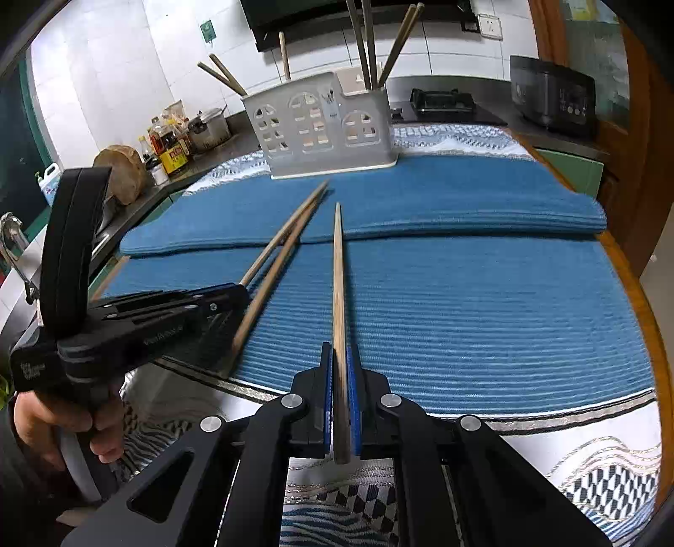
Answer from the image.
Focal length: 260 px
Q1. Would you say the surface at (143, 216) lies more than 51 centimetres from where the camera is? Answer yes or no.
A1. yes

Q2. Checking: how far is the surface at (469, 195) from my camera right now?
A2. 22.3 centimetres

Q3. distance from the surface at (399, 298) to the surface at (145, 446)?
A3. 22.2 centimetres

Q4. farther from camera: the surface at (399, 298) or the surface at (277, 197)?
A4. the surface at (277, 197)

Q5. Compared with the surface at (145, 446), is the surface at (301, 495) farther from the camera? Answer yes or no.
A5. no

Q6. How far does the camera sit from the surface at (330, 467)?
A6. 10.8 centimetres

